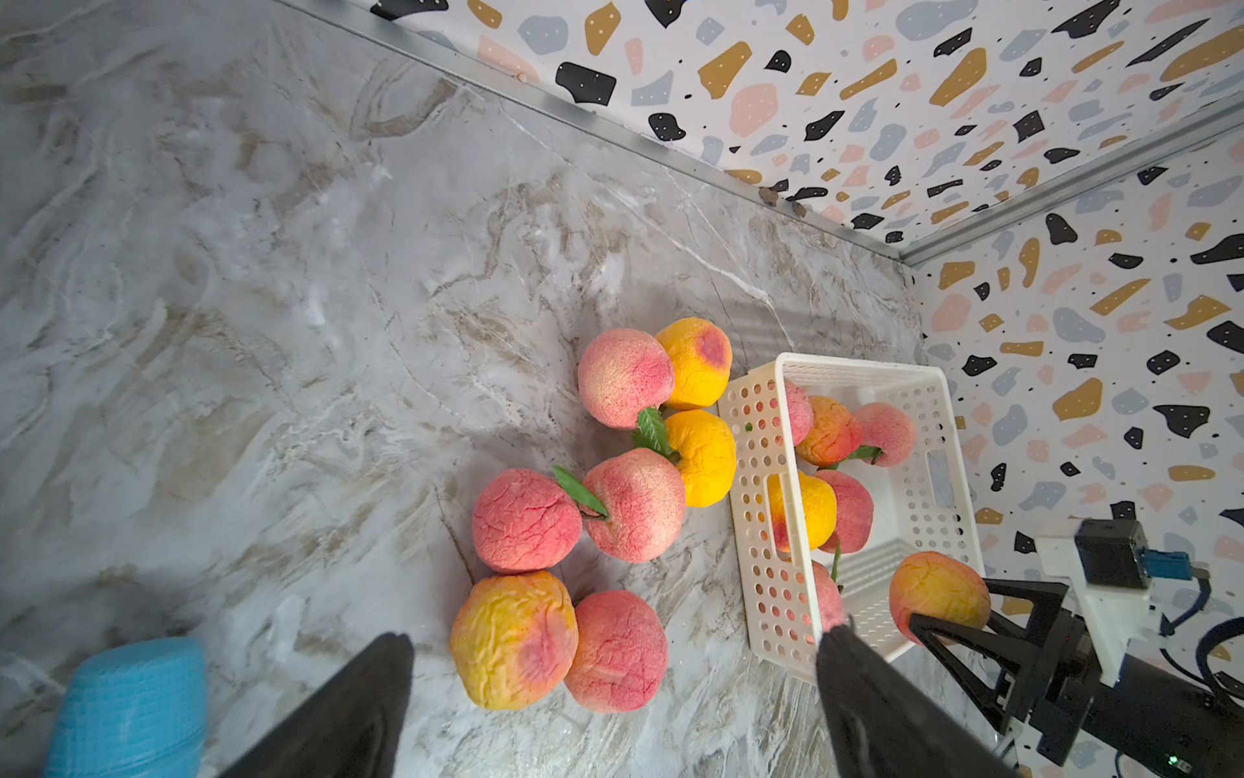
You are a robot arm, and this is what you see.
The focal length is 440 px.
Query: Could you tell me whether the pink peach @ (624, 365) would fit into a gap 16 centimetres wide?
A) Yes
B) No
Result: A)
